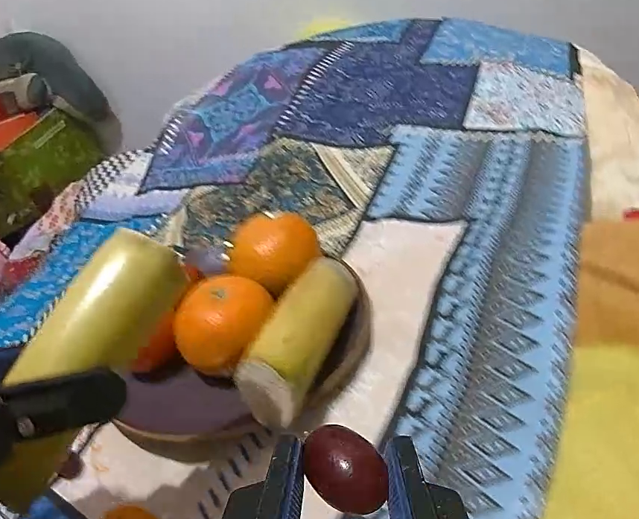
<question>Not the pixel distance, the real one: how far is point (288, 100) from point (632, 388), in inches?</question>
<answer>19.4 in</answer>
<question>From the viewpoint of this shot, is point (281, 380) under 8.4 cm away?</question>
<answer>No</answer>
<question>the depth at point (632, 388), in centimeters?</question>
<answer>17.7 cm</answer>
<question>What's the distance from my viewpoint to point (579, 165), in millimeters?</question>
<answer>326 mm</answer>
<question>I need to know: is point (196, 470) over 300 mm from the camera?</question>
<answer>No</answer>
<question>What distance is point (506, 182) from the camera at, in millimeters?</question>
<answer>348 mm</answer>
